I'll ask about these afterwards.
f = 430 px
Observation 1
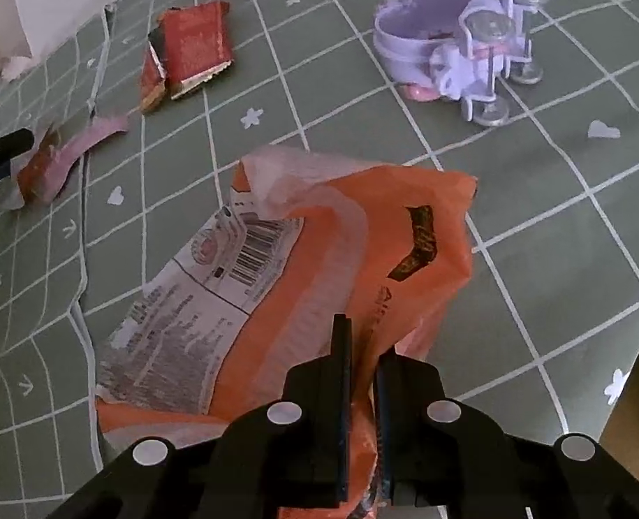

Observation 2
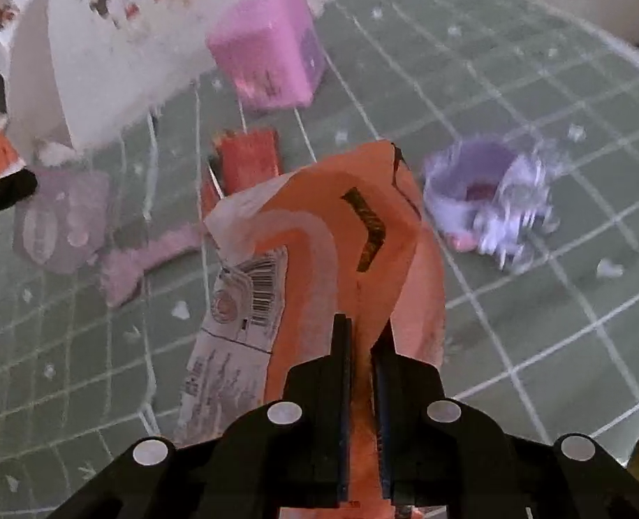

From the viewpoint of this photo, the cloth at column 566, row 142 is 24.7 cm away.
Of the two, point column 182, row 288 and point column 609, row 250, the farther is point column 182, row 288.
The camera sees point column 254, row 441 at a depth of 7.4 cm.
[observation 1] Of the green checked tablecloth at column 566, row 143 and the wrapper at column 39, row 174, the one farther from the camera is the wrapper.
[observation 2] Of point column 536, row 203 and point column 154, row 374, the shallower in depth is point column 536, row 203.
